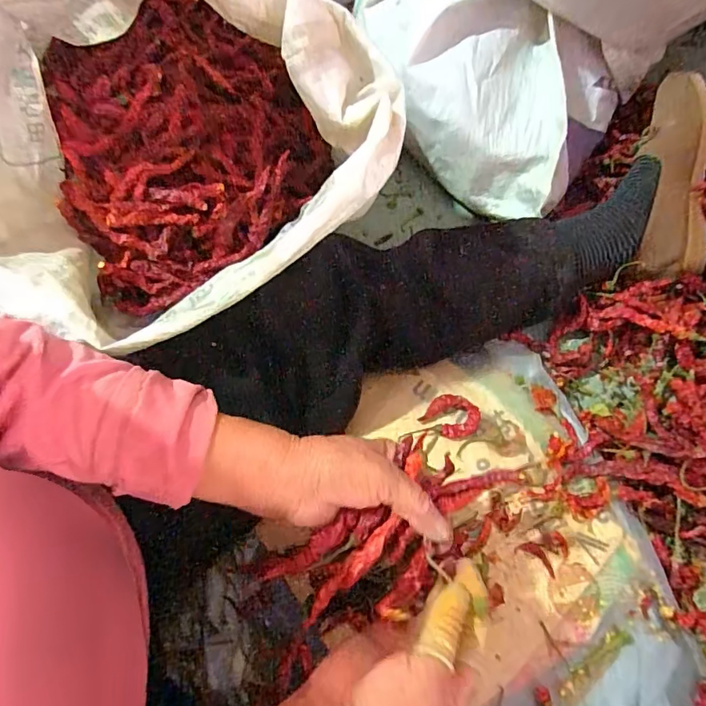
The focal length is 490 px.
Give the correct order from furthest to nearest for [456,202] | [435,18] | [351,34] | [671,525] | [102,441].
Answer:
[456,202] → [435,18] → [671,525] → [351,34] → [102,441]

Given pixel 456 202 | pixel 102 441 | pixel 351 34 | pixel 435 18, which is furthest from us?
pixel 456 202

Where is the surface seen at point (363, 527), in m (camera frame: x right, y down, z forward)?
(0.007, 0.115, 0.326)

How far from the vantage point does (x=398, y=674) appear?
269 mm

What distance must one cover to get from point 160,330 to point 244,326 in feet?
0.239

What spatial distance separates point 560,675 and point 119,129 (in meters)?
0.613

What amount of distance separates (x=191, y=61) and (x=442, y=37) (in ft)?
0.901

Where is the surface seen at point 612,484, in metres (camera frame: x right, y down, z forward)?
(0.232, 0.118, 0.440)

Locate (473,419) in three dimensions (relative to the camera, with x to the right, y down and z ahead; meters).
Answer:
(0.112, 0.062, 0.457)

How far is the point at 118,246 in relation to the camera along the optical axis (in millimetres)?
465

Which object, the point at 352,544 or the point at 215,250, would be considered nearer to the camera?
the point at 352,544

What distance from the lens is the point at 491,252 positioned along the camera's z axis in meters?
0.508

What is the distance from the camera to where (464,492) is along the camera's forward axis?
33.5 centimetres

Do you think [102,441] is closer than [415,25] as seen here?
Yes

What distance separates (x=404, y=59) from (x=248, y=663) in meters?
0.630

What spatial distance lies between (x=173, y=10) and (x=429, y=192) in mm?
363

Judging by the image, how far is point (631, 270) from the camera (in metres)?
0.542

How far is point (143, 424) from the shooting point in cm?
29.7

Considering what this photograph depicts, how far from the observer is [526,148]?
0.557 m

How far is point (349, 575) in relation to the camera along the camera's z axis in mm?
313

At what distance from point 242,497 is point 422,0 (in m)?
0.556

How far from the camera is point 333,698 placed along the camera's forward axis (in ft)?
0.887

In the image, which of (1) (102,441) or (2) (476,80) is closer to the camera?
(1) (102,441)
